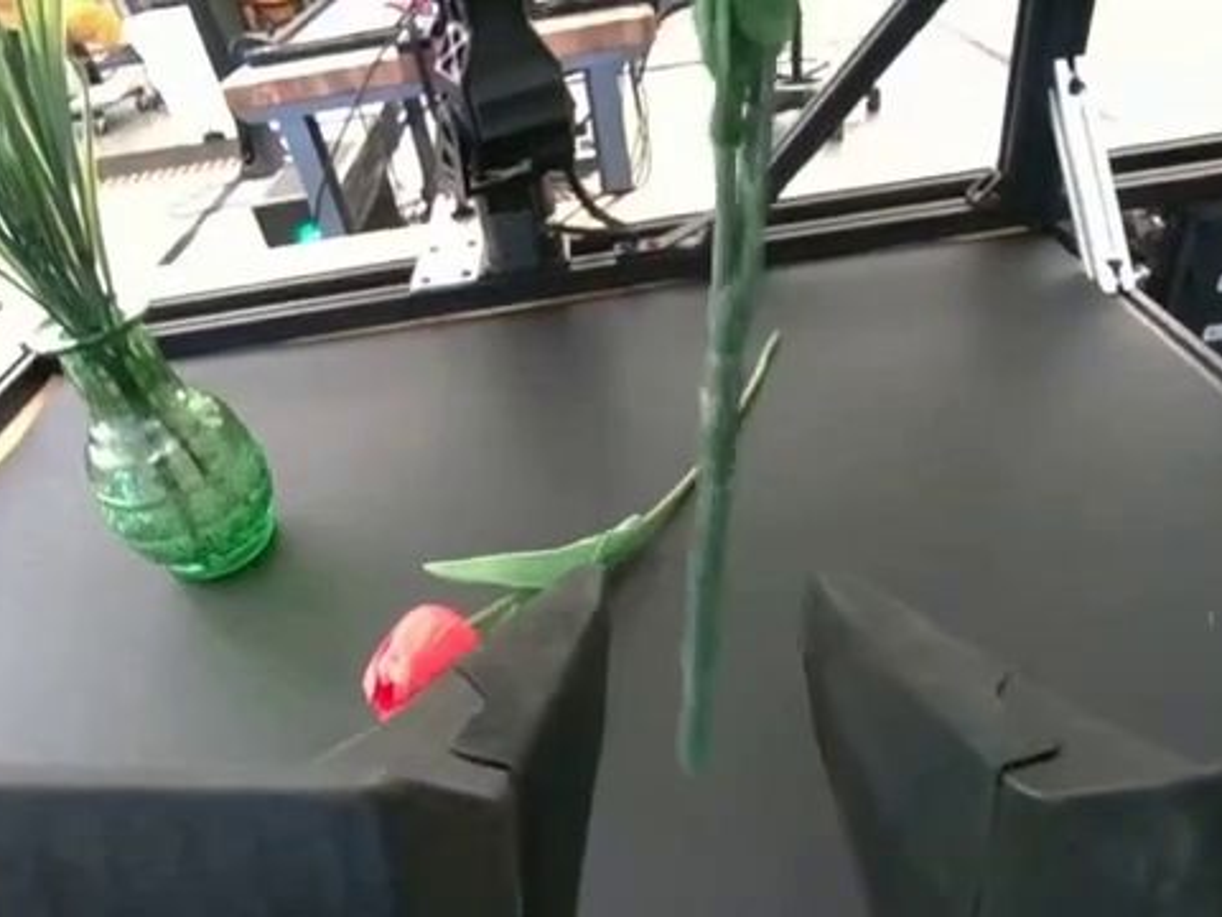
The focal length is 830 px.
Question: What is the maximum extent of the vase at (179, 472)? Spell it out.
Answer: thirteen centimetres

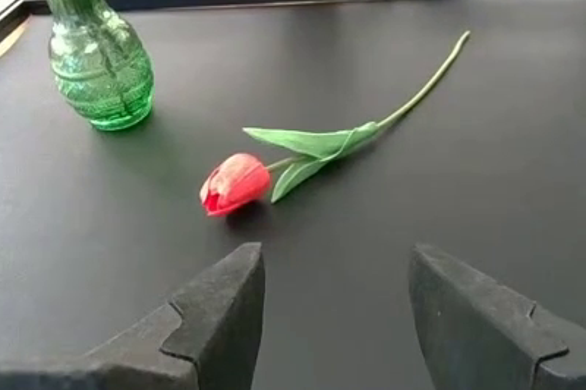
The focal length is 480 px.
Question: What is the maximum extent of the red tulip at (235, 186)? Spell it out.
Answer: four centimetres

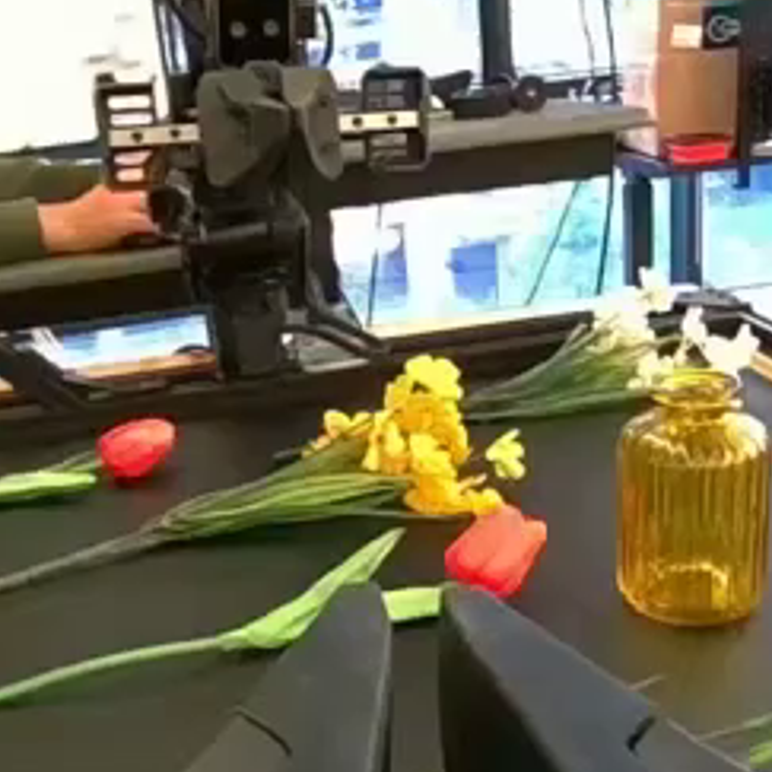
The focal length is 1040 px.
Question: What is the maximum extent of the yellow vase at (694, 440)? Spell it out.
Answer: ten centimetres

